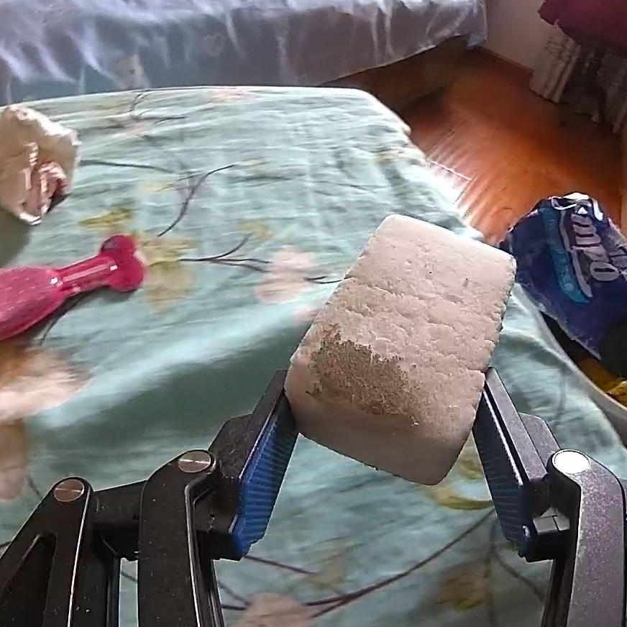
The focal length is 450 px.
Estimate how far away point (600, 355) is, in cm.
16.0
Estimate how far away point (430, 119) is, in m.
1.58
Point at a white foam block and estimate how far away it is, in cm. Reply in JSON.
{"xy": [403, 348], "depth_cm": 10.9}
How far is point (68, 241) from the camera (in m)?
0.21
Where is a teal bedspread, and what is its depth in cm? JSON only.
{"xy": [116, 441], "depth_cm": 14.3}
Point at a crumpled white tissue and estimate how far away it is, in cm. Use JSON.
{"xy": [29, 161], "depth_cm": 19.5}
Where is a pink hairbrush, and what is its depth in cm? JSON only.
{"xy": [44, 294], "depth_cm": 16.8}
